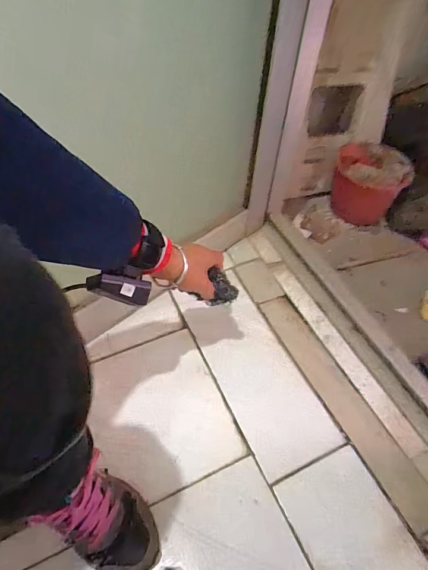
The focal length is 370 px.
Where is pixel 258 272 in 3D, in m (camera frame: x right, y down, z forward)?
(0.093, -0.026, 0.770)

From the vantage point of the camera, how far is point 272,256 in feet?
2.63

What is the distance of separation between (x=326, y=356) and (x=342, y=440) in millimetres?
142

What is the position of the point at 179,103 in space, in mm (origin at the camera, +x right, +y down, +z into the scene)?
(-39, -210, 423)

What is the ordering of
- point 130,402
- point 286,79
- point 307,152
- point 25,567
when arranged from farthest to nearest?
point 307,152 → point 286,79 → point 130,402 → point 25,567

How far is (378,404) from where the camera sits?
0.59 meters

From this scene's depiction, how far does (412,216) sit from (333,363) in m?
0.60

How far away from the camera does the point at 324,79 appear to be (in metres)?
0.93

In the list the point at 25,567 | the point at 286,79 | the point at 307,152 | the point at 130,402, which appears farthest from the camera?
the point at 307,152

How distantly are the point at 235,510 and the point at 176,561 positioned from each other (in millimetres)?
94

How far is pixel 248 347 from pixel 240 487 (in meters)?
0.22

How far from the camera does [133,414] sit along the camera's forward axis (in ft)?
1.90

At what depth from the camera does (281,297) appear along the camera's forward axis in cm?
73.2

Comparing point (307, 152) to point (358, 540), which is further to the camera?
point (307, 152)

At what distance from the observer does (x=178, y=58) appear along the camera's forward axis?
0.36m

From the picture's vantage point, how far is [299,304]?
0.72 meters

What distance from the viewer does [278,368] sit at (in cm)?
63.4

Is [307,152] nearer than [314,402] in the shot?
No

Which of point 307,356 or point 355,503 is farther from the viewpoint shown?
point 307,356

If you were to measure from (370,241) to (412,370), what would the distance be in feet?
1.54

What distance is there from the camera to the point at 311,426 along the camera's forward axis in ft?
1.88

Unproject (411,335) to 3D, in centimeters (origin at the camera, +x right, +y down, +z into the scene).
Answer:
(44.8, 11.4, 82.9)

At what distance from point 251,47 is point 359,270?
2.070 feet
